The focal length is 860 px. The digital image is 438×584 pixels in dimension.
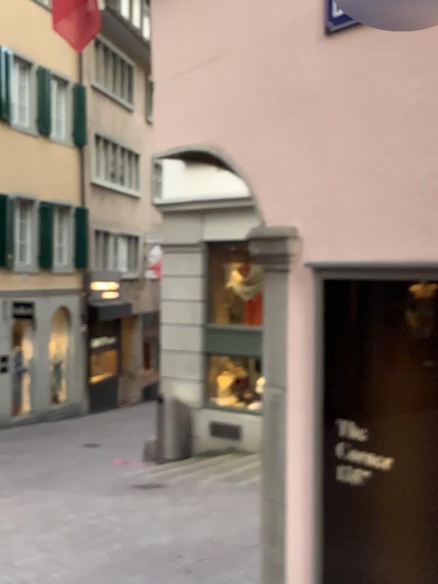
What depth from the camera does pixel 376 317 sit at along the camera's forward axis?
11.1 feet

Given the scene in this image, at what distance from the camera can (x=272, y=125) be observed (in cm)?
387

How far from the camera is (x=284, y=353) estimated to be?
149 inches

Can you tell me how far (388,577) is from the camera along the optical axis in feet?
11.0

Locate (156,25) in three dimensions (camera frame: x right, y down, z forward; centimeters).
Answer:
(-34, -144, 468)

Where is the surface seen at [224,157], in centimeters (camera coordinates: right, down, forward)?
(3, -64, 415)

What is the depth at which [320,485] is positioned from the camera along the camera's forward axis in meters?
3.70

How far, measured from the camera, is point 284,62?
378 cm

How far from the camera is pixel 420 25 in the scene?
3.21m

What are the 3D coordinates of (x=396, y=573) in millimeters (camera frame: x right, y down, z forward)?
(673, 1069, 3318)

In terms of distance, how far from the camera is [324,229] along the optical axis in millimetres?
3629

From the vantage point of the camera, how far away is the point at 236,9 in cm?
406
